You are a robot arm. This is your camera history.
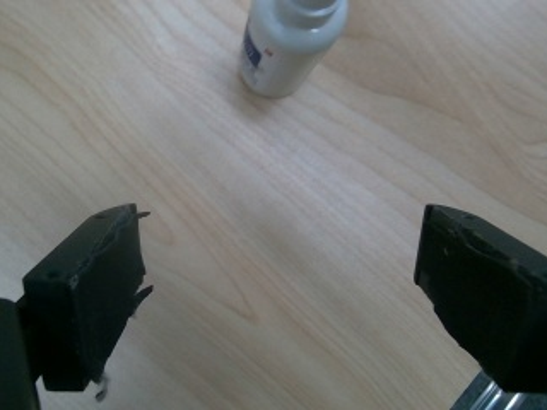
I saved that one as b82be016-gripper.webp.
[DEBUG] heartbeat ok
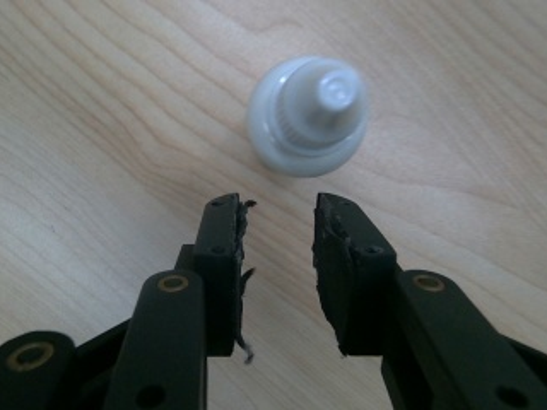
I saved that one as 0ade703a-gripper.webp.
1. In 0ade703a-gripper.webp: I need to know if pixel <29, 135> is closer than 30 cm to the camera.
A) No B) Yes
B) Yes
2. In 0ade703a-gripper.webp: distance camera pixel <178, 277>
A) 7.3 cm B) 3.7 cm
A) 7.3 cm
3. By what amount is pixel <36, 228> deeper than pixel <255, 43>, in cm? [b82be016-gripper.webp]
2.0 cm
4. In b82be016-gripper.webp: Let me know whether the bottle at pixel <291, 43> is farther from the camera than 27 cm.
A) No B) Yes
A) No
